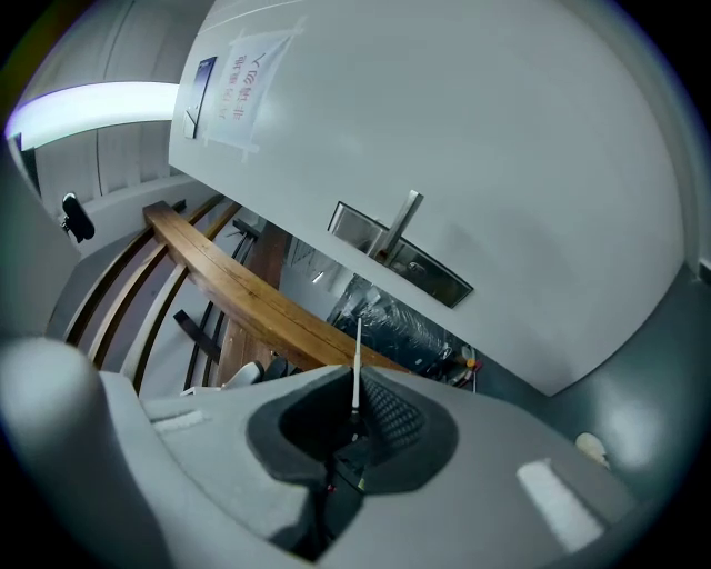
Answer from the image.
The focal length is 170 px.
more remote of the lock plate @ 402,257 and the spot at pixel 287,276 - the spot at pixel 287,276
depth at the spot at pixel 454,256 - 0.296 m
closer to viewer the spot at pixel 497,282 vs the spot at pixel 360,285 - the spot at pixel 497,282
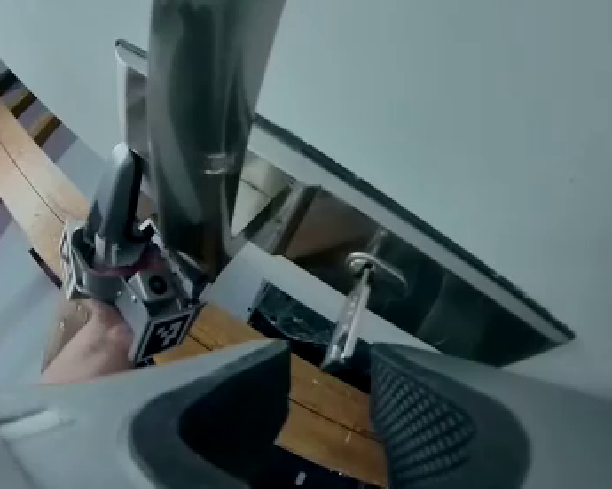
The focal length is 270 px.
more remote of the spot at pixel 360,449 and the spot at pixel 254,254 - the spot at pixel 360,449
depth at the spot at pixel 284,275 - 0.208 m
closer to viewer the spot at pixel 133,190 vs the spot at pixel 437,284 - the spot at pixel 437,284
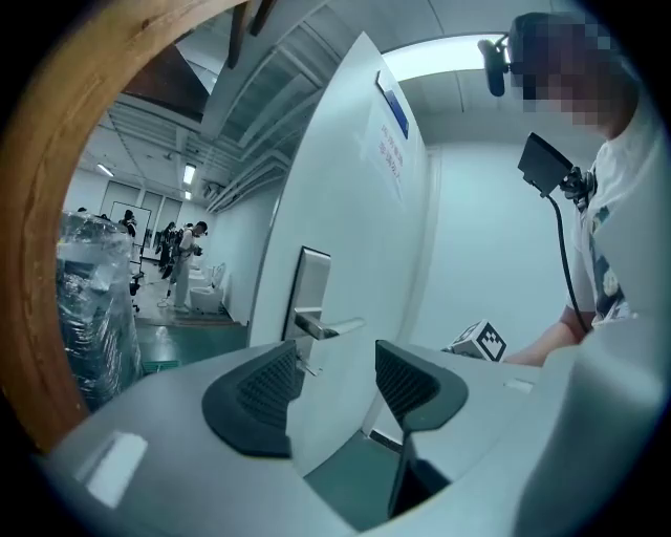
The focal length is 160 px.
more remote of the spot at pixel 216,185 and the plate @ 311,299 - the spot at pixel 216,185
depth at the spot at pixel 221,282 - 2.934 m
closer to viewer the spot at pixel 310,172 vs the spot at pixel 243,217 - the spot at pixel 310,172
